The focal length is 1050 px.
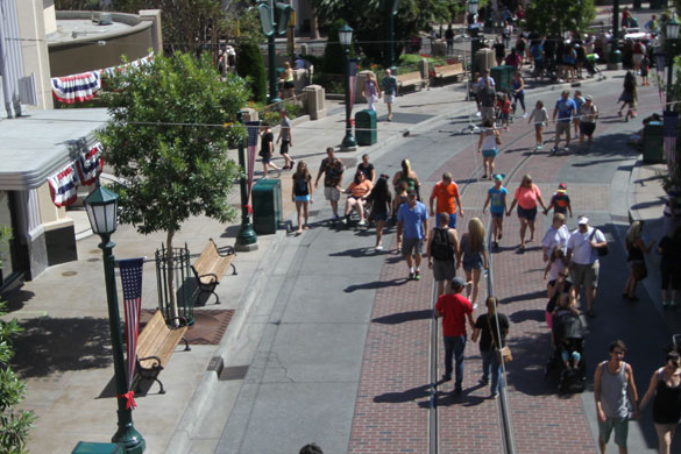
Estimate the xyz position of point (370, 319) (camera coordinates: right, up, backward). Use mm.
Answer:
(486, -1494, -16976)

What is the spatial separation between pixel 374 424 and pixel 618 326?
5.02m

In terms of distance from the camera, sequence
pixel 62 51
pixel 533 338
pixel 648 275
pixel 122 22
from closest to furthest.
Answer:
pixel 533 338 → pixel 648 275 → pixel 62 51 → pixel 122 22

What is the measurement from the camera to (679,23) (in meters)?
29.3

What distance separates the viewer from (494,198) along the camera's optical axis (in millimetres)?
19500

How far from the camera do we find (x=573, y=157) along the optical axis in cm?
2900

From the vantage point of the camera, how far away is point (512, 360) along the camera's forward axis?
15.2 metres

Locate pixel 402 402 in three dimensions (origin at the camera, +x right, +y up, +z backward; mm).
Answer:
(810, -2303, -13813)

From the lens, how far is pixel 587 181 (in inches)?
1037

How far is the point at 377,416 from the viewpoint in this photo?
13419mm

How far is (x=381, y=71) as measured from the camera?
40640 mm

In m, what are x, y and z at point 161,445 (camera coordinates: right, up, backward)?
(-2.19, -2.67, -12.71)

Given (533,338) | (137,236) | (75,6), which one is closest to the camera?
(533,338)

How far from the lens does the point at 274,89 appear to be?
3197cm

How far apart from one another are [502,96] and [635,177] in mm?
7322

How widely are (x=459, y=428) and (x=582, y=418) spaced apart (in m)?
1.59

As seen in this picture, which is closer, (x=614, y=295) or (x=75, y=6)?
(x=614, y=295)

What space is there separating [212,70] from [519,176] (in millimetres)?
11874

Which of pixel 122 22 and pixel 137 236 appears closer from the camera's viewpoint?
pixel 137 236

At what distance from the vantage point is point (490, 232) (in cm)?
1921

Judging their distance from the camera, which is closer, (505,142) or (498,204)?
(498,204)

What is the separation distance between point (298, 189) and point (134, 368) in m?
9.01

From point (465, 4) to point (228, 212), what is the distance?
122 ft
